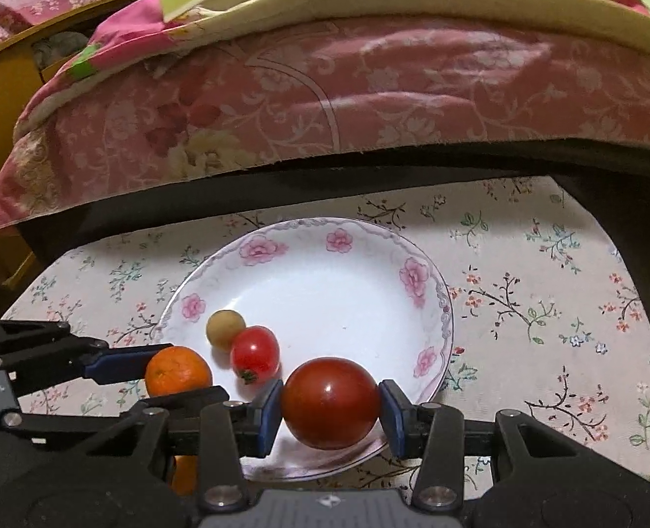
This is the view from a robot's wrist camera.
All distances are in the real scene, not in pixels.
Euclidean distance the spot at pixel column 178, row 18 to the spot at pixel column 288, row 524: 32.5 centimetres
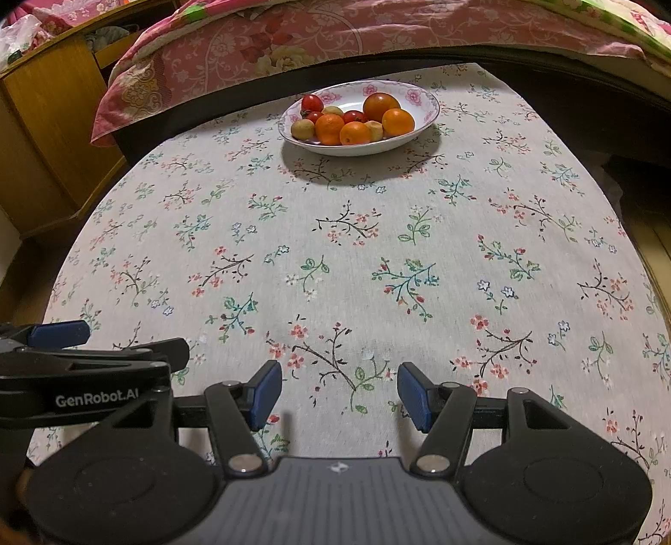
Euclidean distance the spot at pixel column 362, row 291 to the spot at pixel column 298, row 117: 25.7 centimetres
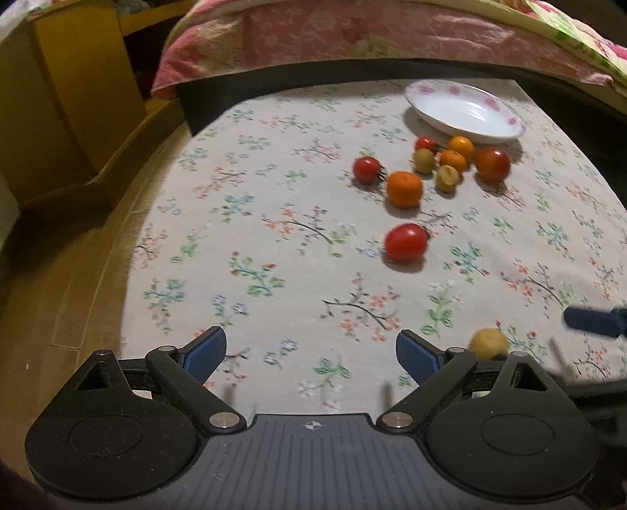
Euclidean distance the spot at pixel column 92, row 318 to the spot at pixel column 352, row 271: 59.7 centimetres
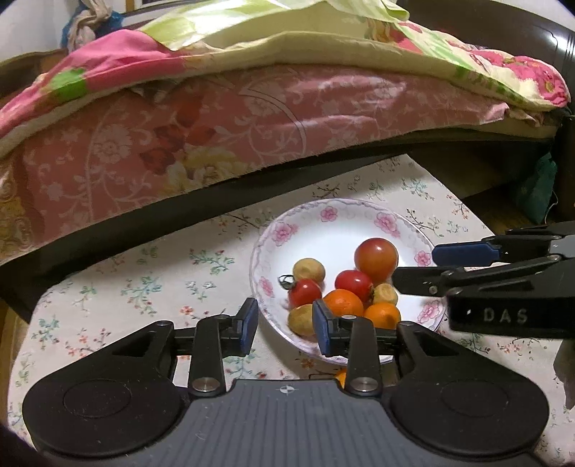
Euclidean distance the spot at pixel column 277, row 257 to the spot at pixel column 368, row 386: 20.3 centimetres
